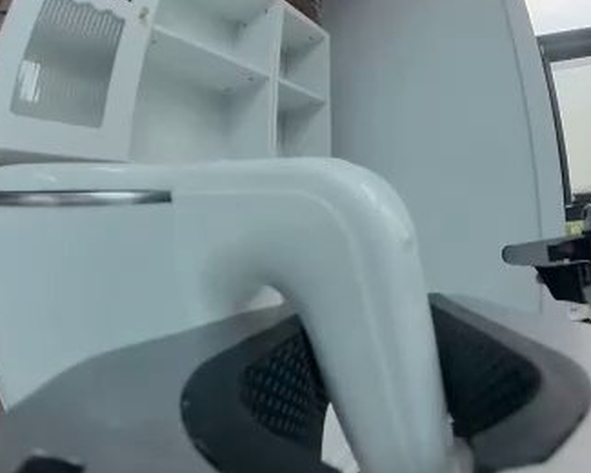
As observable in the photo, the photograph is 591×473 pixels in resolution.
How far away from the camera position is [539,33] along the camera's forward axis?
2.473 ft

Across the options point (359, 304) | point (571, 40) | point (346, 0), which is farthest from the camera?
point (346, 0)

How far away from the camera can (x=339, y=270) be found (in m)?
0.081

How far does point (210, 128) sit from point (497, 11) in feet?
4.289

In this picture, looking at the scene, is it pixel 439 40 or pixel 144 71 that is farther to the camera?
pixel 439 40

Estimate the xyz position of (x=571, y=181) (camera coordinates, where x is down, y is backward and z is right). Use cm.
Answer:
(-18.0, -86.9, 129.2)

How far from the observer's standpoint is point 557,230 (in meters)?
0.735

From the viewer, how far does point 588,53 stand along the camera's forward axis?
60.0cm

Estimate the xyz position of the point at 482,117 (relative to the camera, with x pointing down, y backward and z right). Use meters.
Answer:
(-0.456, -0.854, 0.743)

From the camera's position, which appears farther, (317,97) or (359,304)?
(317,97)

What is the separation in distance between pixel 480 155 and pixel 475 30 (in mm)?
593

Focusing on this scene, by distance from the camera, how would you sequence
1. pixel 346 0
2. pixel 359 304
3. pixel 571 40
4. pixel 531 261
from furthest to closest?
pixel 346 0 → pixel 571 40 → pixel 531 261 → pixel 359 304

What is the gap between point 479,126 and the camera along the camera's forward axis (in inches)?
34.38

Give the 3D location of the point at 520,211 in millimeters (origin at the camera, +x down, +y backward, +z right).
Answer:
(-46, -822, 841)

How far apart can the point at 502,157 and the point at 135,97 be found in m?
1.193

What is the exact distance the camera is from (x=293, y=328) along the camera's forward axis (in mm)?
92

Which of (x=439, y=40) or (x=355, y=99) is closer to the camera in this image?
(x=439, y=40)

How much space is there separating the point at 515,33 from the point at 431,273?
1134 mm

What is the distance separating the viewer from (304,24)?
88.6 cm

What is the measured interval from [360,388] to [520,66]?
1255 millimetres

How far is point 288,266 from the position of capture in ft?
0.293

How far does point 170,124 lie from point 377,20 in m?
1.163

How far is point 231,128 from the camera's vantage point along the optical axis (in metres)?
0.954
